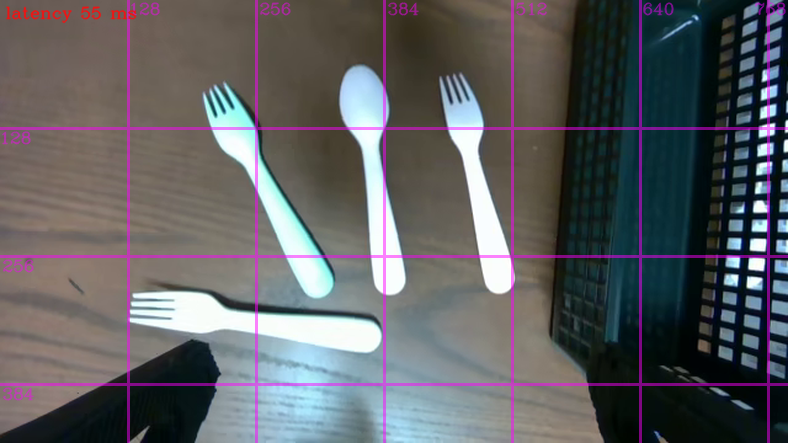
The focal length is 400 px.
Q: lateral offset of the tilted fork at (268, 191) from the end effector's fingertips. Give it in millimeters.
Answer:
87 left
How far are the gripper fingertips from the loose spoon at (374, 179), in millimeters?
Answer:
195
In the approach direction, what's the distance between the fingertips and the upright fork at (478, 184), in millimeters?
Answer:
199
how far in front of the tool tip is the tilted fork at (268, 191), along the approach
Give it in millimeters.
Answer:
183
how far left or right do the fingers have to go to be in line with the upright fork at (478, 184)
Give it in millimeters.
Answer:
59 right
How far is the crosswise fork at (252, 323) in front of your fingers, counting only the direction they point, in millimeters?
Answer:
140
